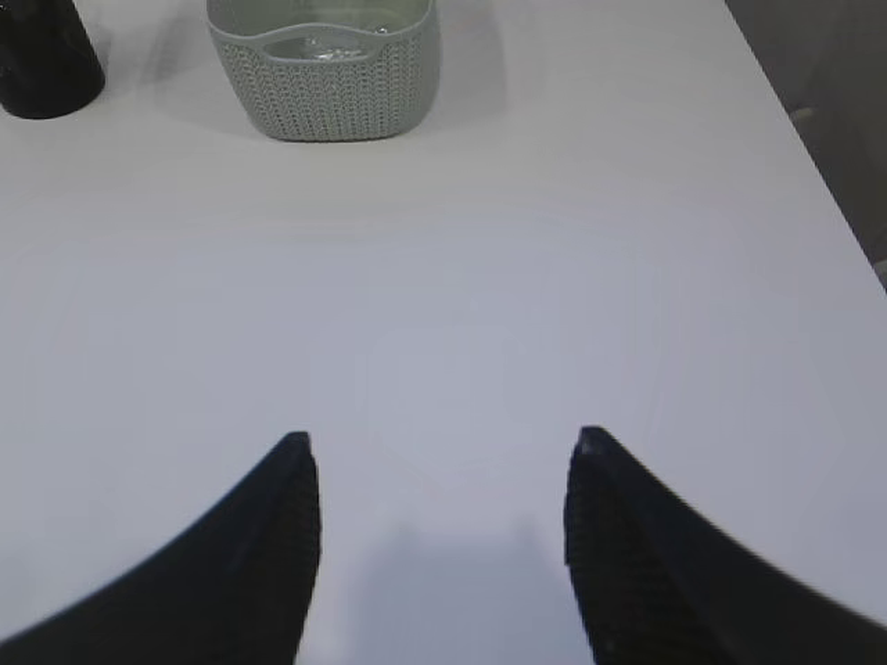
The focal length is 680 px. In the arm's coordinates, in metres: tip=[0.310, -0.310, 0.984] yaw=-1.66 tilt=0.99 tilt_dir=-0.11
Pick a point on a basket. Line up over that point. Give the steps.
Basket: at (322, 69)
Spot straight below the gripper: (420, 623)
Error right in the picture ≈ -0.065 m
Error up in the picture ≈ 0.326 m
Picture right, in the arm's axes = (cos(yaw), sin(yaw)) = (cos(-1.66), sin(-1.66)) = (-0.089, -0.996)
Picture up, in the arm's axes = (-sin(yaw), cos(yaw)) = (0.996, -0.089)
Move = error right × picture right + error up × picture up = -0.065 × (-0.089, -0.996) + 0.326 × (0.996, -0.089) = (0.330, 0.036) m
Target = tip + move = (0.310, -0.310) + (0.330, 0.036) = (0.640, -0.274) m
Length of the move = √(0.330² + 0.036²) = 0.332 m
Lined up to begin with (within 0.02 m)? 0.332 ≥ 0.02, so no
